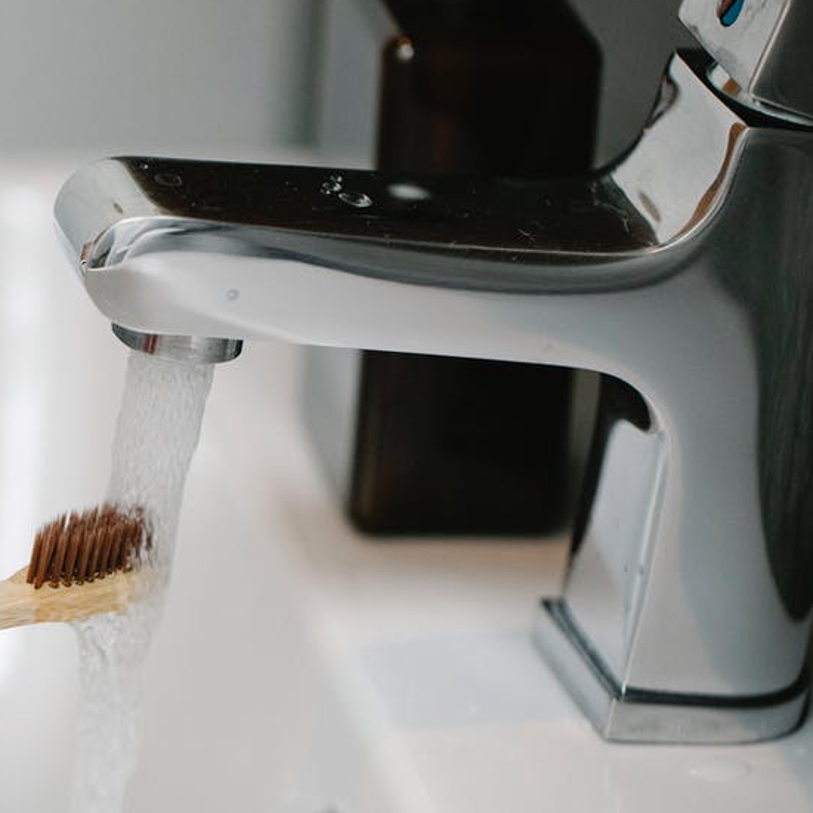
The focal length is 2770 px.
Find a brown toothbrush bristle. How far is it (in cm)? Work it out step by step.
Location: (87, 546)
Endpoints: (25, 572), (145, 524)
Apparent size = √((145 - 25)² + (572 - 524)²) = 129 px
True size ≈ 2.6 cm
Depth = focal length × true size / apparent size = 2770 × 2.6 / 129 = 55.8 cm
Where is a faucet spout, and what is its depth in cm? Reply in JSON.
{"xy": [602, 293], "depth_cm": 52.8}
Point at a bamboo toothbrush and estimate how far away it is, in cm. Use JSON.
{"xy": [27, 597], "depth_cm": 55.2}
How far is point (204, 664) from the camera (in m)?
0.678
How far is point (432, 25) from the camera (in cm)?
63.2
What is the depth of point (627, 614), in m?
0.578
